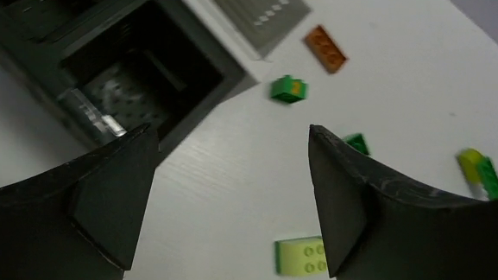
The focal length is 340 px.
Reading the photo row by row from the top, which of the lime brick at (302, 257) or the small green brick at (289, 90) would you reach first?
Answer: the small green brick
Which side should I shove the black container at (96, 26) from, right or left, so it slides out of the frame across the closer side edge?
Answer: right
